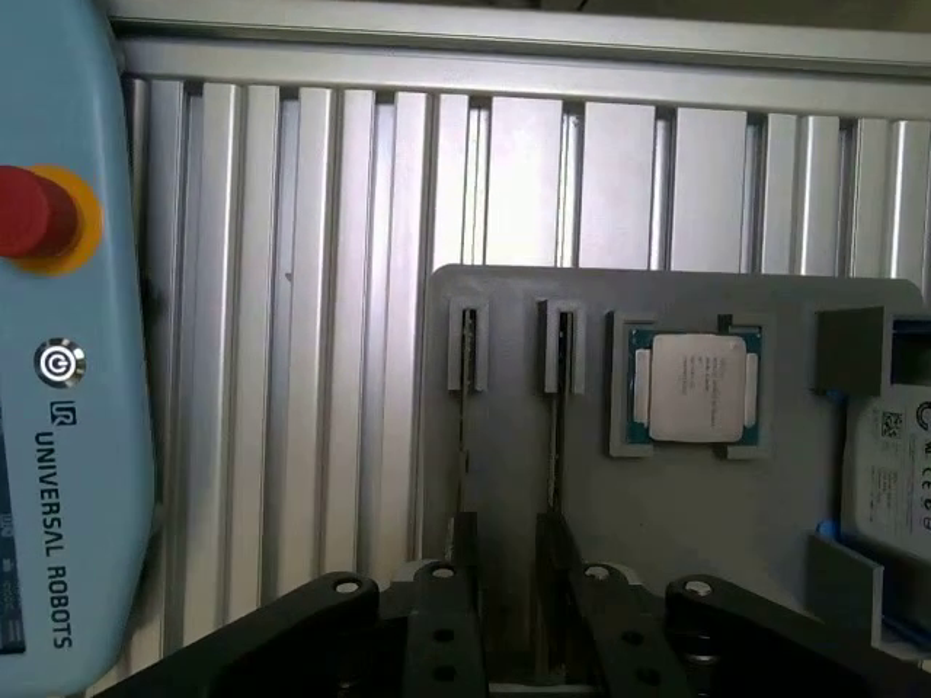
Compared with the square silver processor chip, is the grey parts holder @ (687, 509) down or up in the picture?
down

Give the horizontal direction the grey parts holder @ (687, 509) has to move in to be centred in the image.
left

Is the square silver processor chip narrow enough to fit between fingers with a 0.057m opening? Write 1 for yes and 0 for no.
1

